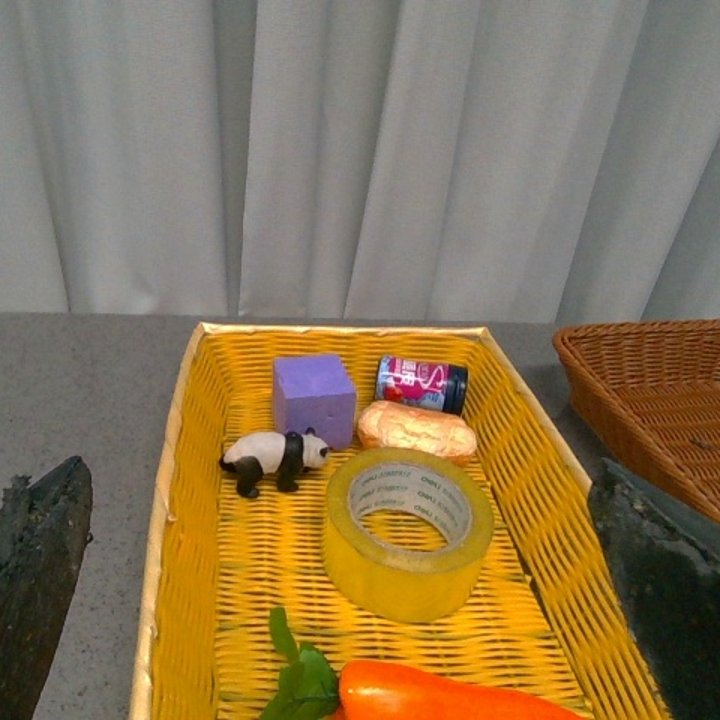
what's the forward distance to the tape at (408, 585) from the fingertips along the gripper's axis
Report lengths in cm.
about 16.7cm

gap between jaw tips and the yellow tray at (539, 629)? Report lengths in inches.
about 13.8in

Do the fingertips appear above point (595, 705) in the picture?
yes

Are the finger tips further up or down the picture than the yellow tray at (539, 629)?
up

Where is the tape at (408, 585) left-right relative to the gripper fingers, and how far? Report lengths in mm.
right 68mm

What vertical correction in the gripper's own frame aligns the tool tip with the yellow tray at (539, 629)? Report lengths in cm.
down 26.7cm

